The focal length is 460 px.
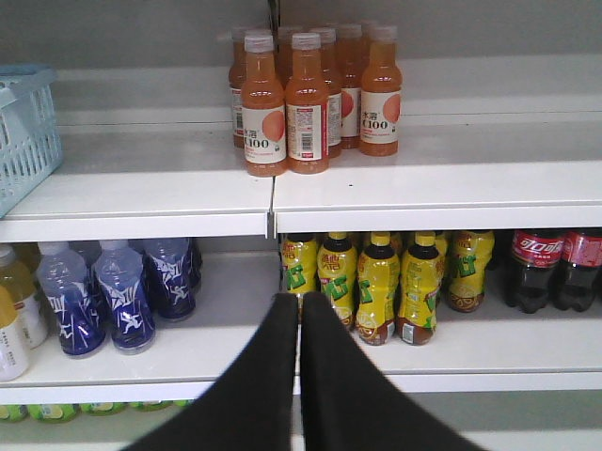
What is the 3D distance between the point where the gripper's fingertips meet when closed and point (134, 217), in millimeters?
525

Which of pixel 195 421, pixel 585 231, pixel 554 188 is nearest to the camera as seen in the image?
pixel 195 421

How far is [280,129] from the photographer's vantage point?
67.7cm

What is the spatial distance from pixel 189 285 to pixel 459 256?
489mm

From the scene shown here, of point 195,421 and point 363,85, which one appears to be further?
point 363,85

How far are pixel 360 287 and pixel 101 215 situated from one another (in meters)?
0.403

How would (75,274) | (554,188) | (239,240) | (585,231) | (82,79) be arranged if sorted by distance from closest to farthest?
(554,188), (75,274), (585,231), (82,79), (239,240)

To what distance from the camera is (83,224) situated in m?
0.601

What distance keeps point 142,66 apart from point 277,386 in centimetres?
88.5

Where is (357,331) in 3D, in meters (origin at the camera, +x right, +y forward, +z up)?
(0.104, 0.814, -0.213)

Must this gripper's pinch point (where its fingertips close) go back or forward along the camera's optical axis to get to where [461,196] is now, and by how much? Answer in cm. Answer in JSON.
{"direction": "forward", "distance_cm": 50.3}

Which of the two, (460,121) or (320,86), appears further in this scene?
(460,121)

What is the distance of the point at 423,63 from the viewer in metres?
0.860

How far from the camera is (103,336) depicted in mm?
808

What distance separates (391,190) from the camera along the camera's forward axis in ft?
2.124

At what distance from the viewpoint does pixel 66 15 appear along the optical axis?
821 mm

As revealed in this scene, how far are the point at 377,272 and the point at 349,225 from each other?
15.0 cm

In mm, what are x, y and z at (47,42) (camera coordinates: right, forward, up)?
(-451, 843, 301)

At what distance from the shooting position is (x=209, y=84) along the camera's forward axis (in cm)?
87.5

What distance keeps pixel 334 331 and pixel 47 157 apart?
2.392 feet

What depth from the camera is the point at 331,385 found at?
75 mm

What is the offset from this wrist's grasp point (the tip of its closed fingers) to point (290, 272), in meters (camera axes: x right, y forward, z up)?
(-0.015, 0.682, -0.079)

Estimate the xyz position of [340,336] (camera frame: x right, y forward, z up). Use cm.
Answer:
(0.9, 9.3, -2.6)

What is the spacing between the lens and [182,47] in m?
0.848

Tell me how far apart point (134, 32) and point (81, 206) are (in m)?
0.376

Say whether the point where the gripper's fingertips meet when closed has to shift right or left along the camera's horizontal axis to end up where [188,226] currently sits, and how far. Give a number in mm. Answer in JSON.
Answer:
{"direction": "left", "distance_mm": 144}

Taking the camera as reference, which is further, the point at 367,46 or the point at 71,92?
the point at 71,92
